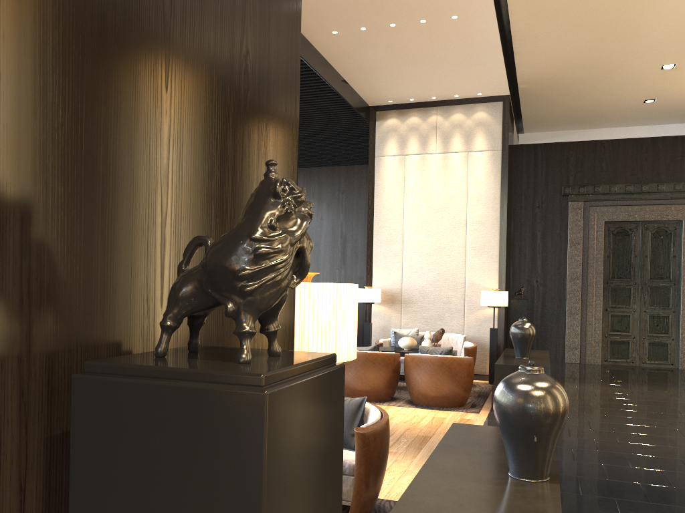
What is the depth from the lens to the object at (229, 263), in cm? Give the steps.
Opposite edges: (275, 161), (156, 356)
Physical span parallel to the image plane: about 27.7 cm
Span in pixels = sqrt((275 - 156)^2 + (356 - 161)^2) = 228 px
Focal length: about 590 px
Depth = focal length * physical span / span in pixels = 590 * 27.7 / 228 = 71.7 cm
